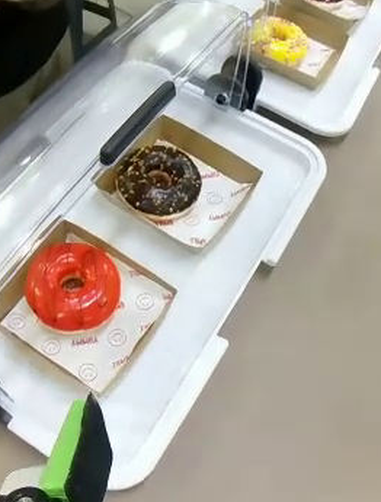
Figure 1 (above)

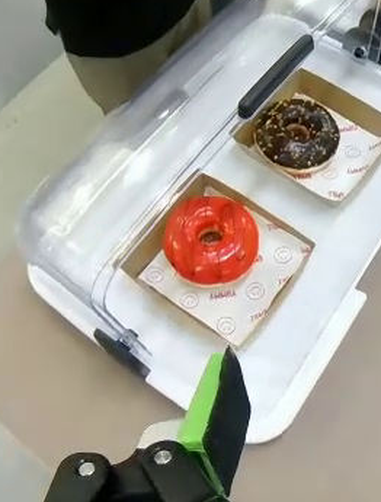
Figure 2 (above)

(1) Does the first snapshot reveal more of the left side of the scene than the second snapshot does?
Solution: no
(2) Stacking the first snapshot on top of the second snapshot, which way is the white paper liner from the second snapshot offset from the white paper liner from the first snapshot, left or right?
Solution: right
